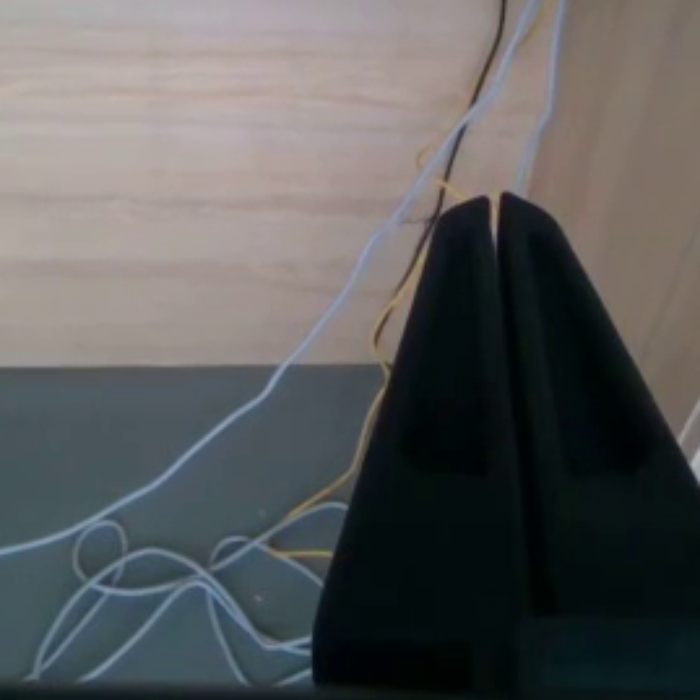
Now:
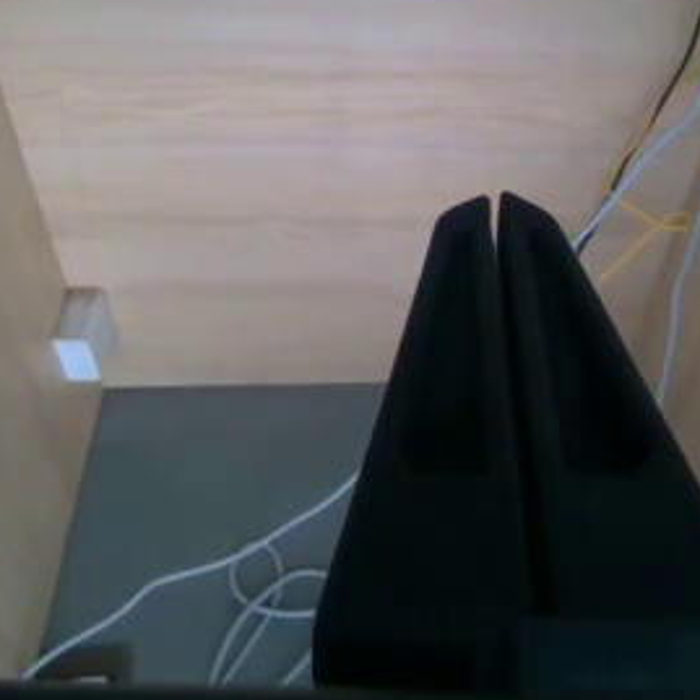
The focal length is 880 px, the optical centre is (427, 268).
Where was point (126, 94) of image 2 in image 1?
out of view
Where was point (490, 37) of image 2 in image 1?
[299, 15]
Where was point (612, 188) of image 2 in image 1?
[452, 170]
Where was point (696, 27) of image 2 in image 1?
[506, 5]
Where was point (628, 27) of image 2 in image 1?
[437, 5]
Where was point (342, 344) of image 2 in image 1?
[200, 325]
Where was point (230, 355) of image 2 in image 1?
[96, 336]
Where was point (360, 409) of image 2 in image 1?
[226, 391]
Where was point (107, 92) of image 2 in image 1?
out of view
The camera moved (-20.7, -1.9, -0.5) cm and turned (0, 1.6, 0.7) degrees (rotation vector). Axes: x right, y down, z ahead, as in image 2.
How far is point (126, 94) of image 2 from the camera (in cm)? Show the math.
In image 1: out of view, so can't triangulate
Depth: about 84.4 cm
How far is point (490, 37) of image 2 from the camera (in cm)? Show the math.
In image 1: (299, 15)
Lens distortion: small
Without the rotation = (299, 15) rotated by (0, -1.6, -0.7) degrees = (271, 16)
Parallax in x = 271 - 490 = -219 px
Pixels from centre = 271 - 427 = -156 px
Depth = (focal length * move right - pixels from centre * move ahead) / parallax = (880 * (-20.7) - (-156) * (-0.5)) / (-219) = (-18216 - 78) / (-219) = -18294 / (-219) = 83.5 cm
